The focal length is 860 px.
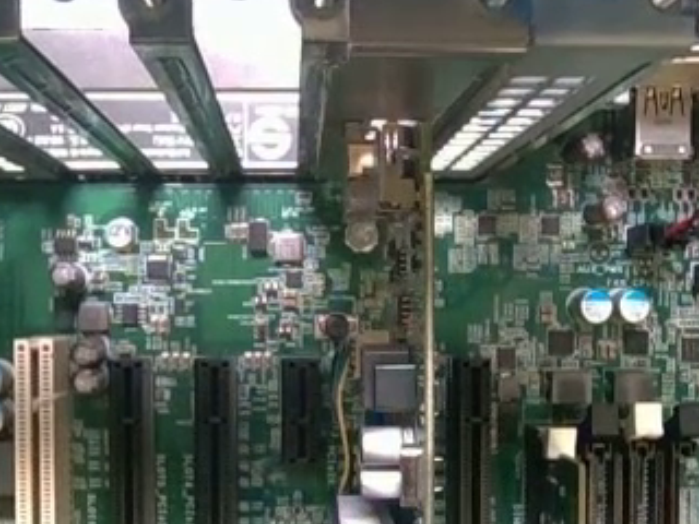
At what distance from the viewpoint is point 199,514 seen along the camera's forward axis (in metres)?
0.205

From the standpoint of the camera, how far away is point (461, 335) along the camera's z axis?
213 millimetres

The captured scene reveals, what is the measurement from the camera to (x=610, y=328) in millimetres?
215

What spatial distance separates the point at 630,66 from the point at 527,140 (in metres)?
0.052

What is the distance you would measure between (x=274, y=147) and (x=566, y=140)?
71 millimetres

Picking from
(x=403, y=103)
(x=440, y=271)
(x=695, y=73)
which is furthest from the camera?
(x=440, y=271)

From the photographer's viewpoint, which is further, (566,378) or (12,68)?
(566,378)

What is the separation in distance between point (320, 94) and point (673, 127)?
10.7cm

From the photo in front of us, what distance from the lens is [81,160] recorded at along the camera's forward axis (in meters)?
0.192

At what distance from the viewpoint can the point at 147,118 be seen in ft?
0.508

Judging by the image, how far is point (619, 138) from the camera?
209mm

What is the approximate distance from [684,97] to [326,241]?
3.50 inches

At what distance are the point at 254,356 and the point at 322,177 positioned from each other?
0.046m

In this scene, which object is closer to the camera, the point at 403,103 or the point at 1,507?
the point at 403,103

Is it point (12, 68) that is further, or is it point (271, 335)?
point (271, 335)

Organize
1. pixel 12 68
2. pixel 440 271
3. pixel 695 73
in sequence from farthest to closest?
pixel 440 271 → pixel 695 73 → pixel 12 68

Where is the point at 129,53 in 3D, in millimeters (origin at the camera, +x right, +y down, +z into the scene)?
(-29, -28, 116)

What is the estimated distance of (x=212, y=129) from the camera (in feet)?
0.525

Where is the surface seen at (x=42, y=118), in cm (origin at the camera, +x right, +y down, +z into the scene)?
(-5.5, -2.6, 15.4)

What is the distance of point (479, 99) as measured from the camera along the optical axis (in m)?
0.130

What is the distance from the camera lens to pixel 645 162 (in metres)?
0.216

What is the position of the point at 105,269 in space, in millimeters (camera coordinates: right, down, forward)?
(-59, 2, 207)

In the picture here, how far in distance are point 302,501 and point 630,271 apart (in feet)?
0.324
